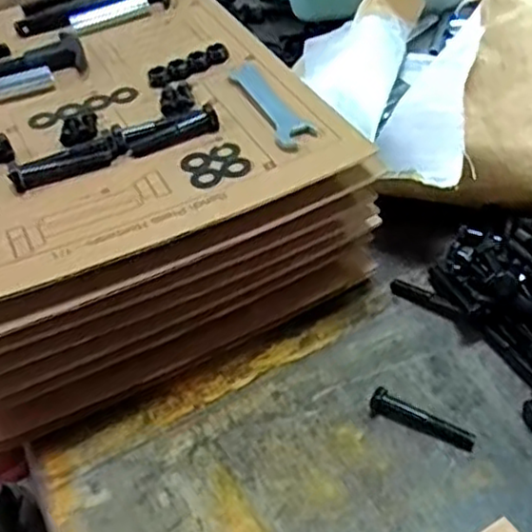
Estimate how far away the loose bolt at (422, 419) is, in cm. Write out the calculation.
Edges: (370, 398), (472, 450)
Real size parallel to the image plane ≈ 7.5 cm
Apparent size = √((472 - 370)² + (450 - 398)²) = 114 px
Focal length ≈ 710 px
Depth = focal length · real size / apparent size = 710 · 7.5 / 114 = 46.7 cm
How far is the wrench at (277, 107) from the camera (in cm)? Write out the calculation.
Edges: (229, 73), (298, 147)
Real size parallel to the image plane ≈ 7.1 cm
Apparent size = √((298 - 229)² + (147 - 73)²) = 101 px
Depth = focal length · real size / apparent size = 710 · 7.1 / 101 = 49.9 cm
